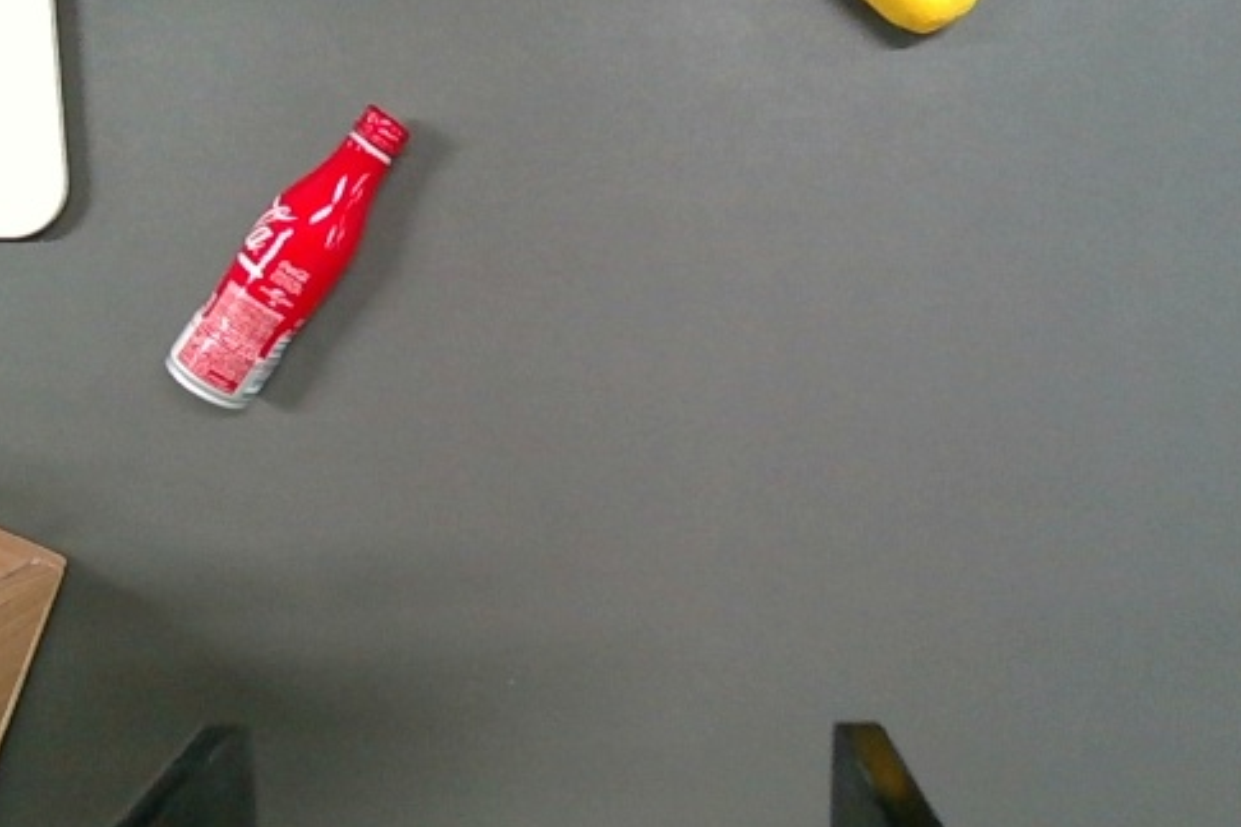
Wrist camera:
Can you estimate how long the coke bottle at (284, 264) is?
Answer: 0.189 metres.
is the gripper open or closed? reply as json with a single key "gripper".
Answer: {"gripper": "open"}
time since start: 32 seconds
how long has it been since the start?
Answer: 32 seconds
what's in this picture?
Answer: a red coca-cola bottle lies on a plain grey surface, with a yellow object, a white object and a brown object partly in view at the edges.
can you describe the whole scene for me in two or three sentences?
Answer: a grey surface is seen from above, with a red coca-cola bottle lying on its side toward the upper left. parts of a white object with a rounded corner and a brown object show at the left edge, and something yellow peeks in at the top. two dark gripper fingers are visible at the bottom, and most of the surface is empty.
